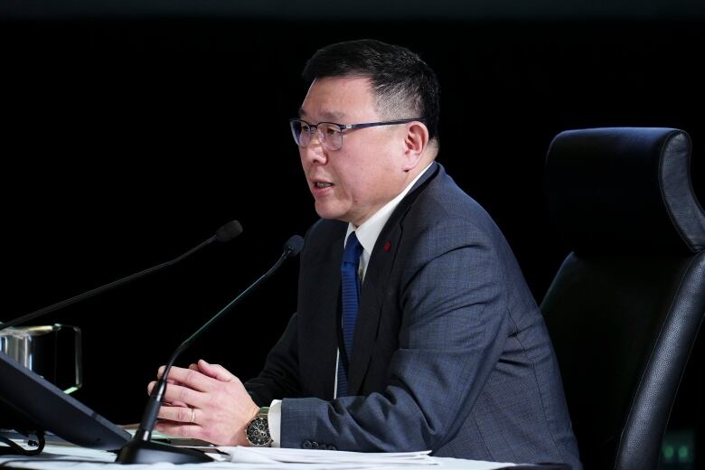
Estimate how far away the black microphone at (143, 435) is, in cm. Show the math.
Edges: (296, 234), (174, 464)
Real size parallel to the image plane ≈ 29.5 cm
Apparent size = √((296 − 174)² + (464 − 234)²) = 260 px
Focal length ≈ 4430 px
Depth = focal length × real size ÷ apparent size = 4430 × 29.5 ÷ 260 = 502.6 cm
